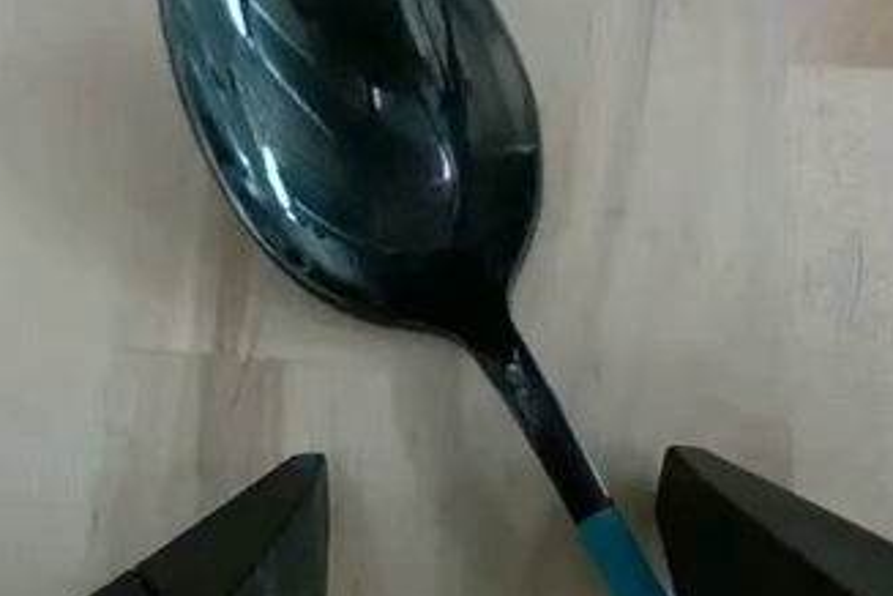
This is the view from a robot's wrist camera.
Horizontally, the metal spoon is offset from the gripper to the left.
Centering the tool tip on the blue handle calls for a sideways translation of 0.4 inches right.
In the pointing direction, the distance still to close between the jaws and the metal spoon is 0.3 inches.
